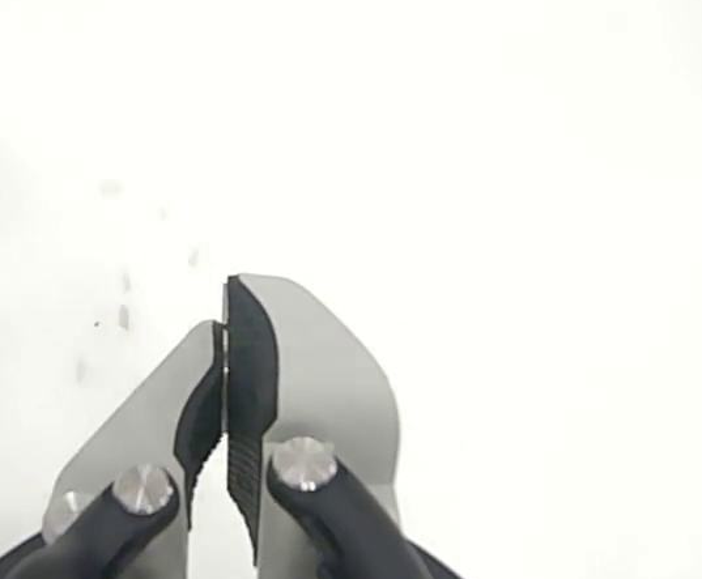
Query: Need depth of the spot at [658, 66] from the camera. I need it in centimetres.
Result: Measured from the camera, the spot at [658, 66] is 31.9 centimetres away.
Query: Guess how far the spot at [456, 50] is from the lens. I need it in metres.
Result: From the viewpoint of this photo, the spot at [456, 50] is 0.289 metres away.
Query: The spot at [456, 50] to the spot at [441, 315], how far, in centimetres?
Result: The distance separating the spot at [456, 50] and the spot at [441, 315] is roughly 12.2 centimetres.
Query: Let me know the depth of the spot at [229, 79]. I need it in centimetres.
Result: The spot at [229, 79] is at a depth of 25.1 centimetres.
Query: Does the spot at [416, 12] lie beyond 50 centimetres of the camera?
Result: No.
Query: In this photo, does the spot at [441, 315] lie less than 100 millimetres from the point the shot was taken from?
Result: No.
